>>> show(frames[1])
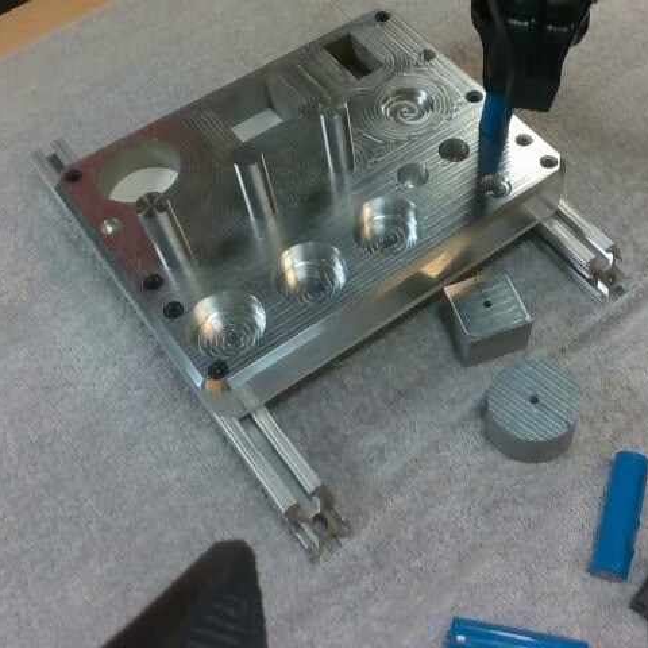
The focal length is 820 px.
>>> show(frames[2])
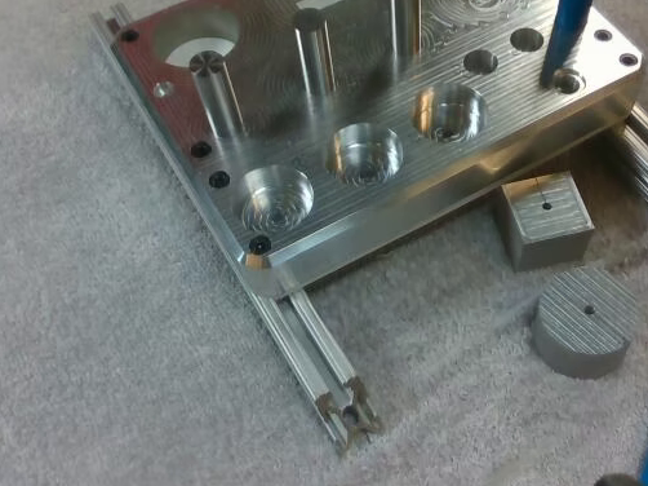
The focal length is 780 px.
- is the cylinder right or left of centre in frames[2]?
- left
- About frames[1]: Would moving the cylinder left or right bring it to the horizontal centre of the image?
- left
